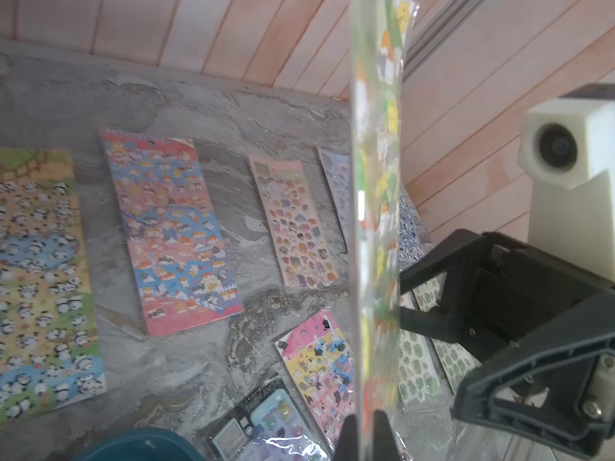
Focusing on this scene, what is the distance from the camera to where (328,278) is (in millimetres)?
501

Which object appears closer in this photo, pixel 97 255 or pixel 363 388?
pixel 363 388

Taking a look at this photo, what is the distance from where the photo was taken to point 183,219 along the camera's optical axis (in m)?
0.421

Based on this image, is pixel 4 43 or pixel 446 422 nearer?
pixel 4 43

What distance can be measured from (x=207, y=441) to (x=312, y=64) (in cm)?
57.0

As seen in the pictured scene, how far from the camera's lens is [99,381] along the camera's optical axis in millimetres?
313

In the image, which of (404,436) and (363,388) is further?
(404,436)

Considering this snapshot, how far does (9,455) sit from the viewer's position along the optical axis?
0.275 metres

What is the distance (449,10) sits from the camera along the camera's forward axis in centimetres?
65.4

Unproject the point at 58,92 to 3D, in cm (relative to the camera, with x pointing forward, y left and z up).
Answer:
(41.1, 25.2, 13.5)

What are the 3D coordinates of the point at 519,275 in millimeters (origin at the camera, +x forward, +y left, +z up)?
(161, -107, -21)

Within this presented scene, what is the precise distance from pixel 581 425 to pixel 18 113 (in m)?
0.489

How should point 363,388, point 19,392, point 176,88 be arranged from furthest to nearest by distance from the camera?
point 176,88 > point 19,392 > point 363,388

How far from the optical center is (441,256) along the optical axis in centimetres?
18.4

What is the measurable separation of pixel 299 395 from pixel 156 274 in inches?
7.68

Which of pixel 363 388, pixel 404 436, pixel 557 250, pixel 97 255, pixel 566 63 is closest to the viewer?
pixel 363 388

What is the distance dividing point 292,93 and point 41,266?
455mm

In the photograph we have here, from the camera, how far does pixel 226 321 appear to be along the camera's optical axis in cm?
39.7

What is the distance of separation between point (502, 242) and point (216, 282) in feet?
1.017

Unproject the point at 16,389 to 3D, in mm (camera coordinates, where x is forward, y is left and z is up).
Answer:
(290, 206, -107)

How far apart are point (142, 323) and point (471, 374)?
1.027 feet

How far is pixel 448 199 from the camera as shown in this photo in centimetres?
74.3

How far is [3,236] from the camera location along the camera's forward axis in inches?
12.99
